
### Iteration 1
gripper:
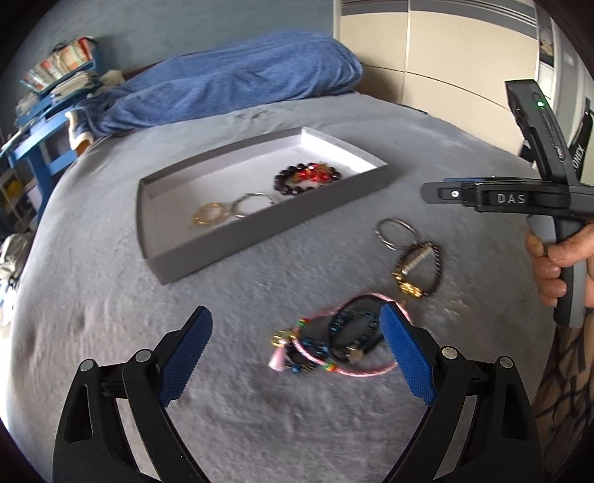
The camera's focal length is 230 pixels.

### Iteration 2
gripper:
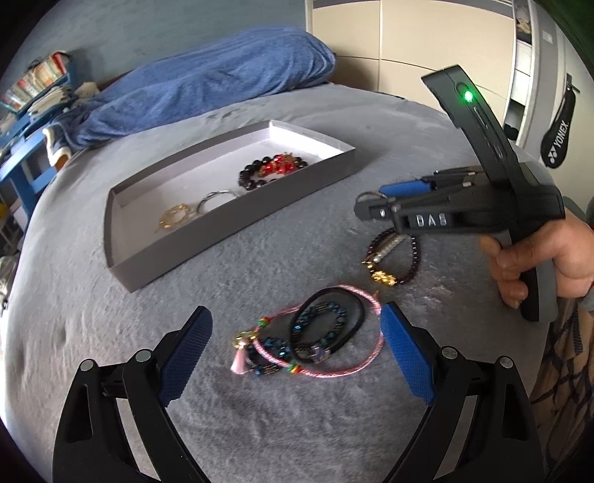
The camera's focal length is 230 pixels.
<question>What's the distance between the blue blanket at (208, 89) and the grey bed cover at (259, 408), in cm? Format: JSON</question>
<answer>{"value_cm": 101.2}</answer>
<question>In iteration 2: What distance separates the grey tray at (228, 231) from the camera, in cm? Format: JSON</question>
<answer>{"value_cm": 20.1}</answer>
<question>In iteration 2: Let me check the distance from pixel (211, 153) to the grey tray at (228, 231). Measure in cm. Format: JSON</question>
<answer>{"value_cm": 19.3}</answer>
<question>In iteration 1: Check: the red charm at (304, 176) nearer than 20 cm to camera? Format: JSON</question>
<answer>{"value": false}</answer>
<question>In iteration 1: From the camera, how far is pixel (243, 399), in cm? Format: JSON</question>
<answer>{"value_cm": 11.8}</answer>
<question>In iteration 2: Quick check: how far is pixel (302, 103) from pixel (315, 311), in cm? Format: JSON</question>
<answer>{"value_cm": 67.3}</answer>
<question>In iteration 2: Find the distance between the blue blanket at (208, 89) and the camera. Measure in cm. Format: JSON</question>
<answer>{"value_cm": 71.8}</answer>
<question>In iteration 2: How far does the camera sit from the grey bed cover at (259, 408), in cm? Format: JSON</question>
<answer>{"value_cm": 10.7}</answer>
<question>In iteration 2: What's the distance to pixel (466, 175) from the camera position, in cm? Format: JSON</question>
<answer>{"value_cm": 14.2}</answer>
